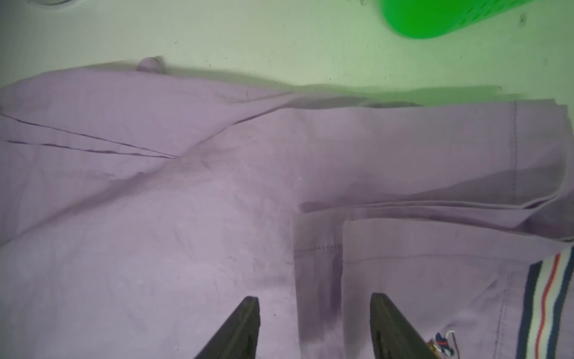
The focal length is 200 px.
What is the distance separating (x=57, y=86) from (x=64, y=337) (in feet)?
0.681

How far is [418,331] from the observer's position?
12.2 centimetres

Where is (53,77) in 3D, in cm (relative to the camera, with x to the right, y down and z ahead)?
(-22.9, -9.5, 19.2)

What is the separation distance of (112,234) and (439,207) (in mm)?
245

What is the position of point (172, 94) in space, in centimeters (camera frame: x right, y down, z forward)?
(-10.4, -7.2, 17.2)

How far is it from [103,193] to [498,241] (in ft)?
0.955

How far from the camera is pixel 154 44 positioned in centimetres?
18.6

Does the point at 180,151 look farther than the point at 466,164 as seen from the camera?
Yes

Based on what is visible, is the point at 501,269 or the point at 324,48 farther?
the point at 324,48

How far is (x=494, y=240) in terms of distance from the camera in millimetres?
120

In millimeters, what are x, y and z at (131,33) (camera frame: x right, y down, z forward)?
(-153, -133, 190)

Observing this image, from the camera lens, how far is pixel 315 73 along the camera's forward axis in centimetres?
16.4

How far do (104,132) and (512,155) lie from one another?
319 mm

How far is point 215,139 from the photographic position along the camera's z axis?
16.2cm

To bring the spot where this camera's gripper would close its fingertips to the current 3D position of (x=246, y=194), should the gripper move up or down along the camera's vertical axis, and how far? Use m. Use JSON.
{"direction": "up", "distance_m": 0.043}

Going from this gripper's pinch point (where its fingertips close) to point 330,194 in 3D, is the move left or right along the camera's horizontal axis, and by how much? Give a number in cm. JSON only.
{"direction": "right", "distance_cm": 2.3}

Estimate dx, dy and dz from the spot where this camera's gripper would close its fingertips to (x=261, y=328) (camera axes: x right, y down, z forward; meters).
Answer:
(-0.029, 0.050, 0.056)

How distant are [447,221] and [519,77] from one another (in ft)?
0.387

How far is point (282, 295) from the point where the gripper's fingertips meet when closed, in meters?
0.064

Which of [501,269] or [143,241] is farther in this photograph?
[143,241]

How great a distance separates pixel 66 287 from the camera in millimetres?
166

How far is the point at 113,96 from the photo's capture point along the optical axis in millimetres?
181

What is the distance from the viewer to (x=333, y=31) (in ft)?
0.542

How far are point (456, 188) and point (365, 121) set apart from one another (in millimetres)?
74

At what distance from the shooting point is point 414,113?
144mm
